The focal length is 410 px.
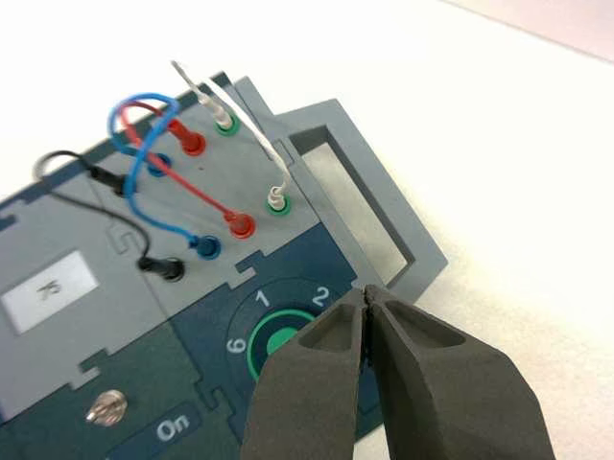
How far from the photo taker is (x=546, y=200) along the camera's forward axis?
0.981 feet

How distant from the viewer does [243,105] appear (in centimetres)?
24.3

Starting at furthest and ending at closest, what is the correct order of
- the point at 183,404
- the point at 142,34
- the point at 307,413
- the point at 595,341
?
the point at 142,34 → the point at 595,341 → the point at 183,404 → the point at 307,413

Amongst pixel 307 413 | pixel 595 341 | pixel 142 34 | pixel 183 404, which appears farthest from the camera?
pixel 142 34

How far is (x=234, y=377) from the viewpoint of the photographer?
0.721 ft

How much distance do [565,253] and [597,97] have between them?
5.13 inches

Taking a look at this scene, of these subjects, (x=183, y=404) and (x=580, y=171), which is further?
(x=580, y=171)

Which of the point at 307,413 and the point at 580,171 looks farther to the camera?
the point at 580,171

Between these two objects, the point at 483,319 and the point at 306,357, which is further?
the point at 483,319

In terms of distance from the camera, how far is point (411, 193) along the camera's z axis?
307 mm

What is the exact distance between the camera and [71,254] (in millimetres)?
237

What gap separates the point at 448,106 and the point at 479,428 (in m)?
0.293

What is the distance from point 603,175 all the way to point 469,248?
0.121 m

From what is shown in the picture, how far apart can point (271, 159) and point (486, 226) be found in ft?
0.567

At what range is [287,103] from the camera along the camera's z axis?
0.324 m

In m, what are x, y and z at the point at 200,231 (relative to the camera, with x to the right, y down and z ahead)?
(-0.059, 0.001, 0.233)

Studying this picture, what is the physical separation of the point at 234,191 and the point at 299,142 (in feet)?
0.162

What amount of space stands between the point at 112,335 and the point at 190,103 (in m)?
0.138

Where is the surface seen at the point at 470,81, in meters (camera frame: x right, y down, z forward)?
(0.131, -0.119, 0.317)

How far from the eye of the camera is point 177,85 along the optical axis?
332mm

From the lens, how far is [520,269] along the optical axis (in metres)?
0.293

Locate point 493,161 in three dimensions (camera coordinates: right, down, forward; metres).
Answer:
(0.145, -0.053, 0.307)

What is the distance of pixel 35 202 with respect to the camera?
0.799 feet
